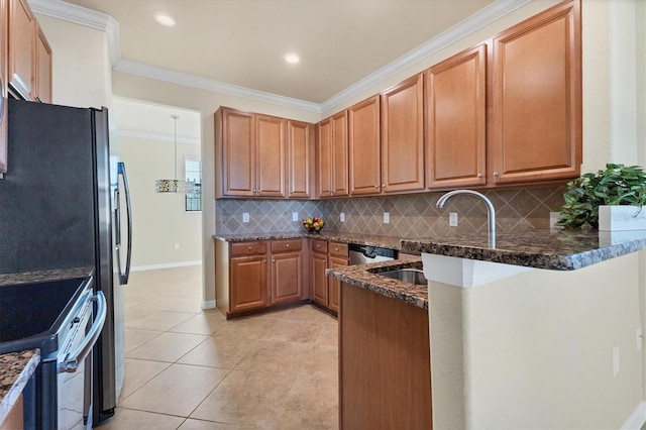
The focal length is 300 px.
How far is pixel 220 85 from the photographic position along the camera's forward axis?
3760 millimetres

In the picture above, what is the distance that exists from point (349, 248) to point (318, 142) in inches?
66.9

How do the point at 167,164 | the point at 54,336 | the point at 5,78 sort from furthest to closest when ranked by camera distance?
the point at 167,164 → the point at 5,78 → the point at 54,336

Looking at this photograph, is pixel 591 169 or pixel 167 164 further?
pixel 167 164

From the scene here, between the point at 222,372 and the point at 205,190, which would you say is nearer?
the point at 222,372

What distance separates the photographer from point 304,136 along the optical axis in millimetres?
4105

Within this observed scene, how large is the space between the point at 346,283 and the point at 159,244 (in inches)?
237

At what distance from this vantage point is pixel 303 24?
8.45 ft

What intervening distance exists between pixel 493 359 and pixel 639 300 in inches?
62.7

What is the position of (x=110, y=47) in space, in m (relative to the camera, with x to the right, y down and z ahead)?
(-1.96, -1.54, 2.74)

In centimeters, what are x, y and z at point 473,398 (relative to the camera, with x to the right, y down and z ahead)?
(39, 48, 77)

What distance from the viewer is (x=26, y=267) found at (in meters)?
1.50

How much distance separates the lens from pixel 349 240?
318cm

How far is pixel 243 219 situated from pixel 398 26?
2.78 m

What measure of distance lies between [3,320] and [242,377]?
1521mm

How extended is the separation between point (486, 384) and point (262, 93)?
4057 mm

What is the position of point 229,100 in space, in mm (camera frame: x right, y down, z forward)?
(-1218, -1495, 3885)

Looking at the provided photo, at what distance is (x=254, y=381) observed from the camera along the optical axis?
2.17 metres

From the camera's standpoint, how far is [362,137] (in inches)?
133

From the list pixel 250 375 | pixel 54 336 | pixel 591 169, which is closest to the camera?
pixel 54 336

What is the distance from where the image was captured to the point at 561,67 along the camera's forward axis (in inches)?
70.4

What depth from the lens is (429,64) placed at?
2980 millimetres

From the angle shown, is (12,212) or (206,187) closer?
(12,212)
